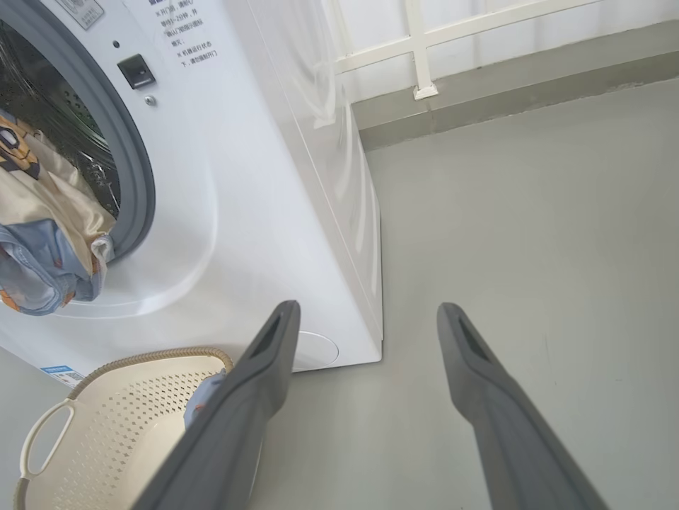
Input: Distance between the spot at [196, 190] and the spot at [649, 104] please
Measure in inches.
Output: Around 39.8in.
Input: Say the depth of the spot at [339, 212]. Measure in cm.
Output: Estimated at 41.1cm.
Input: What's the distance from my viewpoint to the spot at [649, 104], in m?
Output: Depth: 0.757m.
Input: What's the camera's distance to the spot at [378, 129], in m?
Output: About 0.997m.
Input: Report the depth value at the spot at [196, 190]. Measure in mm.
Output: 341mm, roughly.
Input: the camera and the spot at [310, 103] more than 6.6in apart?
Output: yep
